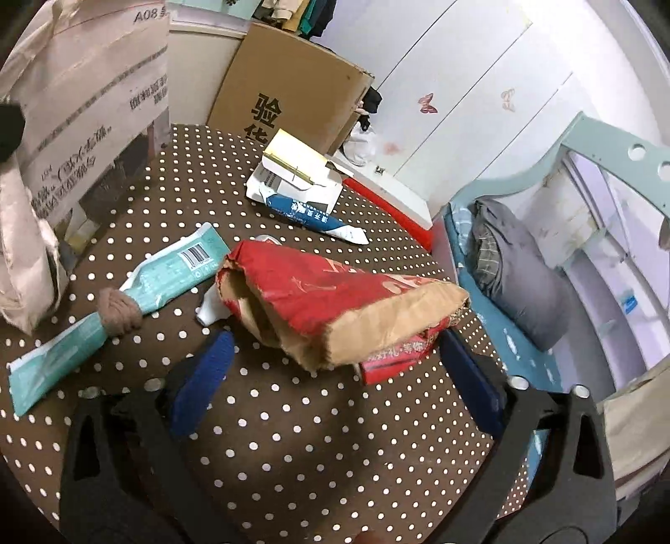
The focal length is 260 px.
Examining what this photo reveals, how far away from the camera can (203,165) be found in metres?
0.18

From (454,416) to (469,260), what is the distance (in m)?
1.15

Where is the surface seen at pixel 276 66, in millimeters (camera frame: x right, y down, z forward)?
(-194, -612, 641)

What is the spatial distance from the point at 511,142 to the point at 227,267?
168.6cm

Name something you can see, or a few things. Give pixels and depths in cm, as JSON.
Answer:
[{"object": "red paper bag", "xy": [335, 293], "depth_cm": 9.2}, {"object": "teal wrapper", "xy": [129, 289], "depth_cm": 8.7}]

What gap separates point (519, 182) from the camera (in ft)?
4.23

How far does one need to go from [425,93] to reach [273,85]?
0.92m

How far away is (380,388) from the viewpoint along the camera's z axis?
0.14m

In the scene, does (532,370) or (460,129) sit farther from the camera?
(460,129)

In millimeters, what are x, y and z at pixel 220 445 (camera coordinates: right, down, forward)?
(-48, 78, 78)

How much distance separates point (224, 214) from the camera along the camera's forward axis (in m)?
0.16

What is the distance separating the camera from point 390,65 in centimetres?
110.7

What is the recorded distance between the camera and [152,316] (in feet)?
0.32

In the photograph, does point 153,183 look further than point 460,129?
No

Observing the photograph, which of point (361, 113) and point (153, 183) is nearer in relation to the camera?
point (153, 183)

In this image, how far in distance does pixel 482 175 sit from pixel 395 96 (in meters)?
0.71

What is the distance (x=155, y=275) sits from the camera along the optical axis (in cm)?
10.0

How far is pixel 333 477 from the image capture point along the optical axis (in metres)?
0.09
